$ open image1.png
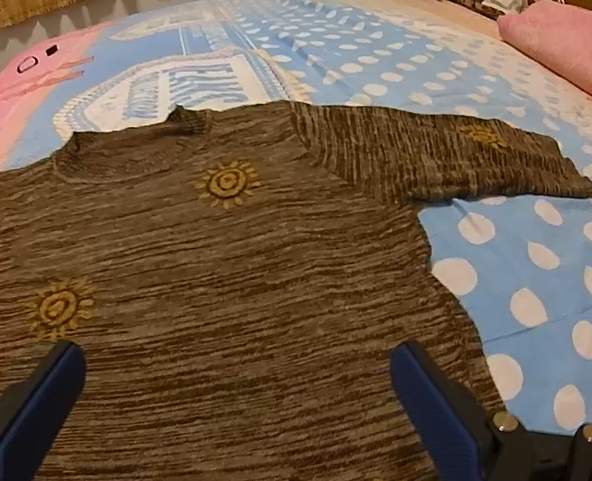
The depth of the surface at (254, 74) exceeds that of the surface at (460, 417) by 39 cm.
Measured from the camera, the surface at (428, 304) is 20 cm away.
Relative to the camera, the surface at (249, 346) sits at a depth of 18 cm.
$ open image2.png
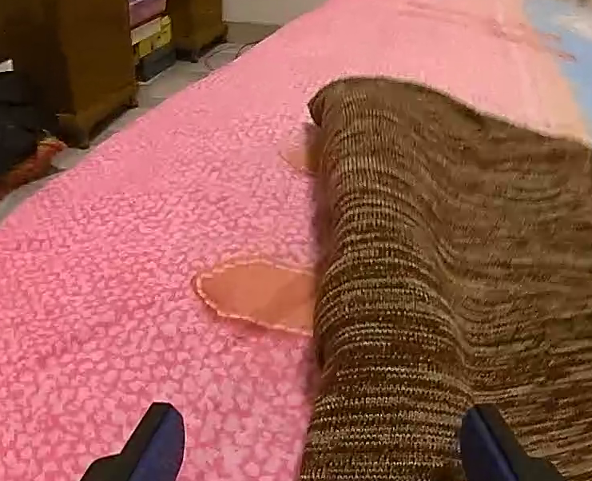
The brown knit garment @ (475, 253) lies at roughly 19 cm from the camera.
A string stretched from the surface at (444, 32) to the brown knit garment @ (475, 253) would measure 38 cm.
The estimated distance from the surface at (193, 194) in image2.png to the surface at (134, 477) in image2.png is 18 cm.
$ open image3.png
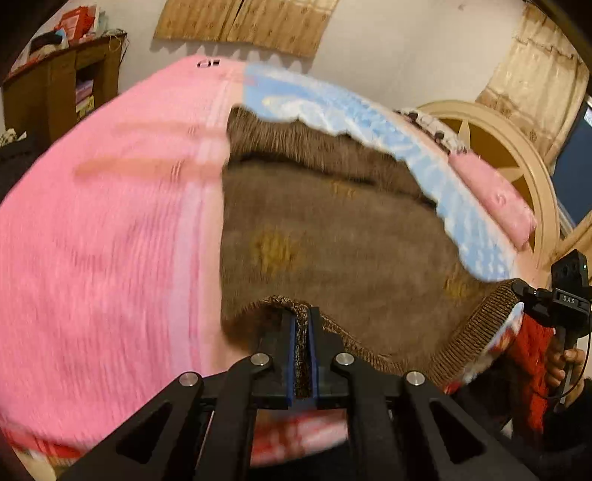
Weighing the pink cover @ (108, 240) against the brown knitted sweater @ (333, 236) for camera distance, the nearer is the pink cover.
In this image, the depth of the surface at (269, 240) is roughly 22 cm.
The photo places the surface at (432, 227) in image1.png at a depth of 25 cm.
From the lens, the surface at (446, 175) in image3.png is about 73 cm away.
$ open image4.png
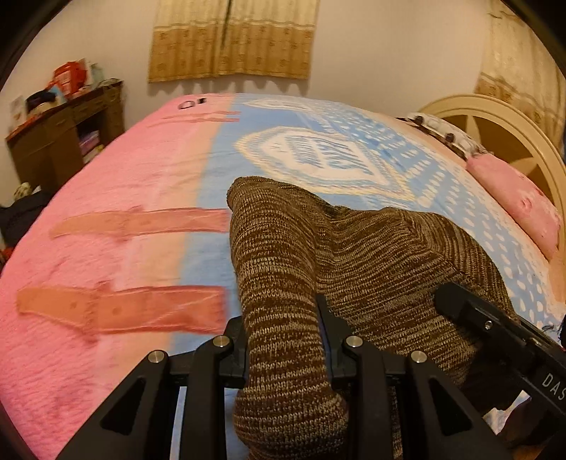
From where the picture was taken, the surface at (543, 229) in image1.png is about 24 cm away.
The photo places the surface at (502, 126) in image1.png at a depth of 35 cm.
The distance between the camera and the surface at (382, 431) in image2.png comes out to 12 cm.
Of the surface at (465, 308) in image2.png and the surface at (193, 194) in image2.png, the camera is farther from the surface at (193, 194) in image2.png.
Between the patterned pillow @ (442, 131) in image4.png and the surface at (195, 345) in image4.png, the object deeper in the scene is the patterned pillow @ (442, 131) in image4.png.
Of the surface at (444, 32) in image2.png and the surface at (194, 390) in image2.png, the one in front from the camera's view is the surface at (194, 390) in image2.png.
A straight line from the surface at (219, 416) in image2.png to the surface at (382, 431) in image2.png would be 6 cm long.
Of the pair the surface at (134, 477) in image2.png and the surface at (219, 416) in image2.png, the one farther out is the surface at (219, 416) in image2.png.
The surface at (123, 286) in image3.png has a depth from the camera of 14 cm.
